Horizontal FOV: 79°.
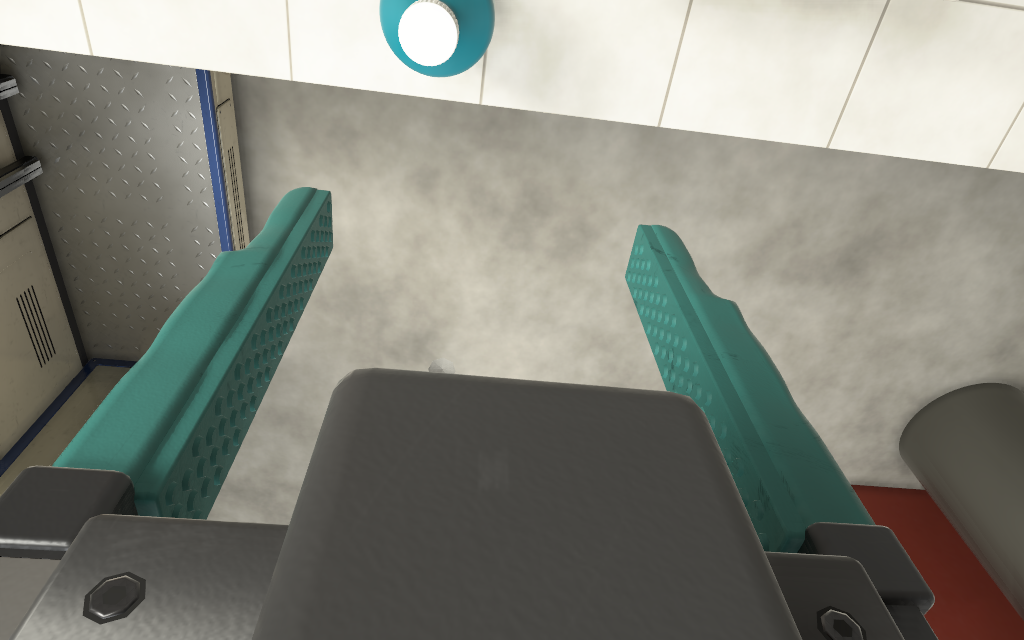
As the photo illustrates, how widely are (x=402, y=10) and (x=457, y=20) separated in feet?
0.151

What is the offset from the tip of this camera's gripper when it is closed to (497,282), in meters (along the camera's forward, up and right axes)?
(1.307, 0.067, -0.027)

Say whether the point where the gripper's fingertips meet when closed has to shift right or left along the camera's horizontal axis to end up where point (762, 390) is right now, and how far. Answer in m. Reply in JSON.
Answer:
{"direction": "right", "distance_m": 0.051}

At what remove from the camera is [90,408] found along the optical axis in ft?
4.086

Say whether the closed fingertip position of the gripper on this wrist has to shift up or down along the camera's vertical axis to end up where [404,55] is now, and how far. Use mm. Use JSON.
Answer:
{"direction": "up", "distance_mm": 205}

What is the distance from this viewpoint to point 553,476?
0.140 feet

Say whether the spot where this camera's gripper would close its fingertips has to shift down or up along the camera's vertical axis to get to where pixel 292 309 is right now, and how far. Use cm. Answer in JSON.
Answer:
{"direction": "down", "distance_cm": 2.1}

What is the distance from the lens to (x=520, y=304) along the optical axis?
1.510m

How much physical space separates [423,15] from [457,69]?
0.096 metres

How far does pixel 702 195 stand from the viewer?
4.479ft

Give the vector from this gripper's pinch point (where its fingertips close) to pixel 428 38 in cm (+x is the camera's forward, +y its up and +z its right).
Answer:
(29.0, 18.6, -5.5)

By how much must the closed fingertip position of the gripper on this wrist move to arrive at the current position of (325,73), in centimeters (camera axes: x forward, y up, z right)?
(54.7, 26.2, -20.9)

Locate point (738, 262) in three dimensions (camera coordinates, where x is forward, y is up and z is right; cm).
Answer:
(146.1, 13.6, 53.7)

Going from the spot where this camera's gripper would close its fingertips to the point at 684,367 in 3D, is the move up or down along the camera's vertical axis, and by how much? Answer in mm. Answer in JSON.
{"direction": "down", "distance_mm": 32}

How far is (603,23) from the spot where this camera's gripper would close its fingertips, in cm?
62.0

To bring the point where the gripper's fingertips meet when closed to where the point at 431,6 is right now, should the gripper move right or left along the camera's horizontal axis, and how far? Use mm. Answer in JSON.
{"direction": "left", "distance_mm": 51}

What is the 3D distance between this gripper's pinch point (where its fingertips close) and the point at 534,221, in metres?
1.239

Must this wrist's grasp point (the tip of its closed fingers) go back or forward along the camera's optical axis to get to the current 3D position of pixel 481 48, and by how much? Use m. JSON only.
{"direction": "forward", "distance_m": 0.369}

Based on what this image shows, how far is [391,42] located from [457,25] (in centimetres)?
9.1

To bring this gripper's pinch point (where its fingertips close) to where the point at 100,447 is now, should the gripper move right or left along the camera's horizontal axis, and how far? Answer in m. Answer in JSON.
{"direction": "left", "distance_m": 0.046}
